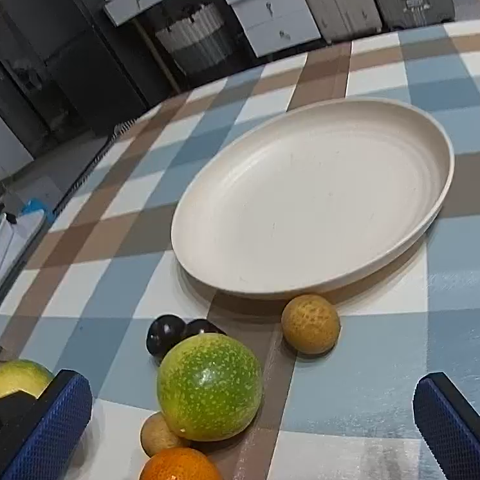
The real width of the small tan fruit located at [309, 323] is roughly 3 centimeters.
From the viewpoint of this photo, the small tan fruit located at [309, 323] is 18 centimeters away.
